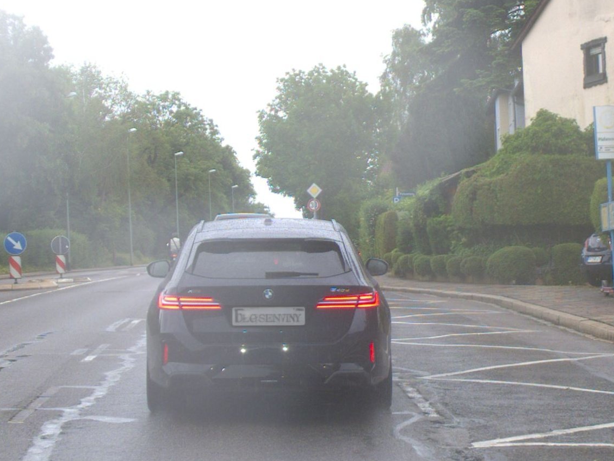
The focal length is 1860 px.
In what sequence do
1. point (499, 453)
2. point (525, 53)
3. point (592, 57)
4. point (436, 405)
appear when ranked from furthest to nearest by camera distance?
point (525, 53)
point (592, 57)
point (436, 405)
point (499, 453)

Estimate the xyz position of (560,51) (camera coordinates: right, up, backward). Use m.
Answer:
(7.05, 4.93, -51.91)

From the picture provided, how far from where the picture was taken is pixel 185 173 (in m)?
13.2

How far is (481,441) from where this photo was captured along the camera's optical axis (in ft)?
41.3

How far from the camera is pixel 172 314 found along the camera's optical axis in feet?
43.3

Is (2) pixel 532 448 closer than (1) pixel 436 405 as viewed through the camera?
Yes

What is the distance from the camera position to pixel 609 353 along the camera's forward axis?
821 inches

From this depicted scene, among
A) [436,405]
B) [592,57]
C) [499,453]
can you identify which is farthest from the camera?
[592,57]

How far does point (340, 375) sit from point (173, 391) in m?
1.19

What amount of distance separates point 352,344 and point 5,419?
2851 millimetres

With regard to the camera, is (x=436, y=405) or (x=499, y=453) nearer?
(x=499, y=453)

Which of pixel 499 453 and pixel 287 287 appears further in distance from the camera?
pixel 287 287

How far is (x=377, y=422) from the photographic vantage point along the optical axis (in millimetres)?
13259

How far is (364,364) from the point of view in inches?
519

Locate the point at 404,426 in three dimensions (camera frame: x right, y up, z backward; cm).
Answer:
(69, -139, -1323)

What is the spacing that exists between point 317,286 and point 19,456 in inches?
99.9

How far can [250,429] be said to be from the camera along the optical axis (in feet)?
43.2

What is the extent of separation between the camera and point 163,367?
1317 centimetres

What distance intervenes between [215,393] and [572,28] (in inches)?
1556

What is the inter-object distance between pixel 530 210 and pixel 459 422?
2905 centimetres

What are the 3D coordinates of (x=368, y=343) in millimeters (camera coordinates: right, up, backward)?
(443, -801, -13264)

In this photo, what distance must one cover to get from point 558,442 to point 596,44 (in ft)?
127

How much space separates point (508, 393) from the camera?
15.8 metres
